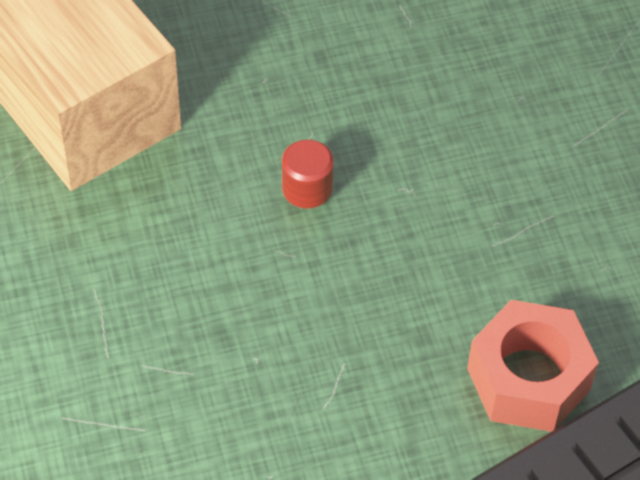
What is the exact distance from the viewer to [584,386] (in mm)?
665

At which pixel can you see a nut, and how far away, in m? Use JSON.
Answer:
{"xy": [541, 337], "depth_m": 0.677}

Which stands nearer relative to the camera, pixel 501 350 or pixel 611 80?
pixel 501 350

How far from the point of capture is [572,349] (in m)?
0.663

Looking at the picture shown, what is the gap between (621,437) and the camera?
64.9 centimetres

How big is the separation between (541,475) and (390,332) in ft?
0.273

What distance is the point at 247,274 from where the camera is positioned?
0.702m

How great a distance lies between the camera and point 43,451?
0.661m

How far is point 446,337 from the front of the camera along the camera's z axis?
68.9cm

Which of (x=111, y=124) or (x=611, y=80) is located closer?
(x=111, y=124)

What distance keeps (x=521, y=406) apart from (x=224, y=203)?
0.466 feet

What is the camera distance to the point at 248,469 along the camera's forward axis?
65.8 centimetres

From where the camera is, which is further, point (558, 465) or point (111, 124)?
point (111, 124)

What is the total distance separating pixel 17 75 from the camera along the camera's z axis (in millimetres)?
700

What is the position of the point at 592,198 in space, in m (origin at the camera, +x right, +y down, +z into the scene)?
(0.104, -0.016, 0.723)

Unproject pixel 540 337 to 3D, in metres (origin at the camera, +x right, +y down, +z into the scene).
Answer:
(0.079, 0.035, 0.677)

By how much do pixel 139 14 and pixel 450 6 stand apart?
139 millimetres

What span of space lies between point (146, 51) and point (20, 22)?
0.049 metres
